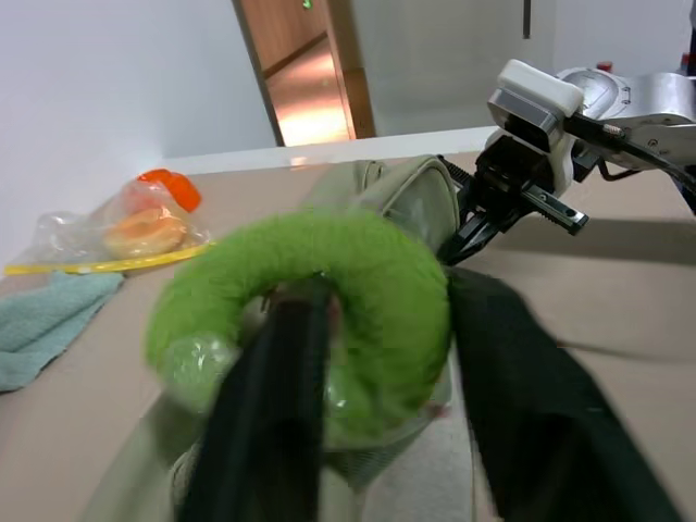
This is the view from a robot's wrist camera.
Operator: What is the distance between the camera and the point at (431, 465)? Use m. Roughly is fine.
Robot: 0.23 m or so.
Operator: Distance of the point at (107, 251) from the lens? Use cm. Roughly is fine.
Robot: 48 cm or so.
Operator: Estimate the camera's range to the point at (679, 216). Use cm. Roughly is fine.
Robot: Roughly 37 cm.
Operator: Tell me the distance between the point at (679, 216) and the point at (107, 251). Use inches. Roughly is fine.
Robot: Around 23 in, point to point.
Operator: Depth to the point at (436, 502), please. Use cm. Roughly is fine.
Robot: Around 22 cm.
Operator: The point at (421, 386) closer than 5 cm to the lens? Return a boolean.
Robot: false
